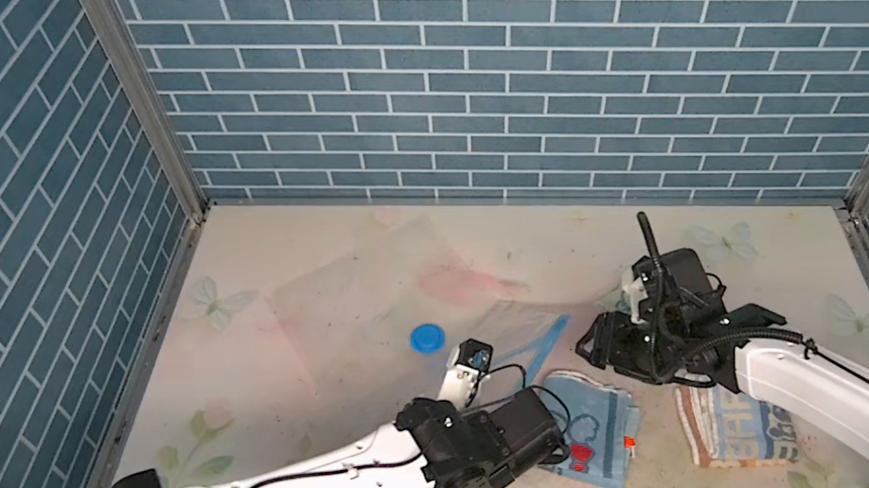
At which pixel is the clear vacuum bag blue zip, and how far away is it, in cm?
(375, 334), 106.7 cm
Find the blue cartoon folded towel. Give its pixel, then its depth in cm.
(600, 423), 94.6 cm
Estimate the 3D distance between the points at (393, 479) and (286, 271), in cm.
70.1
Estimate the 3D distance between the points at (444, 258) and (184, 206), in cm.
48.7
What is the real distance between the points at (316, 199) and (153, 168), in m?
0.268
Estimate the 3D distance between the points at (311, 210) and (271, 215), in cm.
7.1
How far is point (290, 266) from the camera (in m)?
1.151
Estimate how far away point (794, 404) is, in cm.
59.4
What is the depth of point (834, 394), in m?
0.553
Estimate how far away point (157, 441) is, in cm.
95.2
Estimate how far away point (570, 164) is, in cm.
121.0
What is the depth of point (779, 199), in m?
1.277
